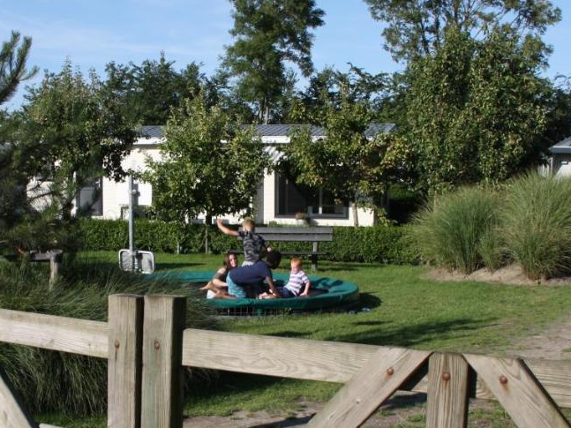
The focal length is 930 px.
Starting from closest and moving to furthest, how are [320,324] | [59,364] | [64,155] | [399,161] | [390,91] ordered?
[59,364], [64,155], [320,324], [399,161], [390,91]

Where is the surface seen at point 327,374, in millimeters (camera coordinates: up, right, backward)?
(-577, 152, -3325)

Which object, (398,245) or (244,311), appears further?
(398,245)

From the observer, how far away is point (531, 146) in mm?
29012

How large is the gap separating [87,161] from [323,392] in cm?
347

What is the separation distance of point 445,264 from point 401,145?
8.54 metres

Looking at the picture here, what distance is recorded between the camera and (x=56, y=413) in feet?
24.6

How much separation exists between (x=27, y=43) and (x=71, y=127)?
88 centimetres

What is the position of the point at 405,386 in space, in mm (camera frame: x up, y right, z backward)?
(-586, 406, -3144)

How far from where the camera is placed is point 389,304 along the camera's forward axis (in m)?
14.7

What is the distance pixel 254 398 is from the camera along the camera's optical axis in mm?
8139

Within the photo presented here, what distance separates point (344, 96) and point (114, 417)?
24077mm

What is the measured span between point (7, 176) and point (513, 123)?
20660mm

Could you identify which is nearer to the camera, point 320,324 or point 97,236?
point 320,324

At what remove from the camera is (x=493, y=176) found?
27243mm

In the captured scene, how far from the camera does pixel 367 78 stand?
2231 inches

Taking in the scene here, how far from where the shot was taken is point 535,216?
18.1 meters

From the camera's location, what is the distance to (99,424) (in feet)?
24.0

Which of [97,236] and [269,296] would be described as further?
[97,236]

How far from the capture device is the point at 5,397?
4101mm

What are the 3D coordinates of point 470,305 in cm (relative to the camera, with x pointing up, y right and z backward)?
(-142, 285, -1442)

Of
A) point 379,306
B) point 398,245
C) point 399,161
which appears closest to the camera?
point 379,306

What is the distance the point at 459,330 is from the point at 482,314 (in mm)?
1662
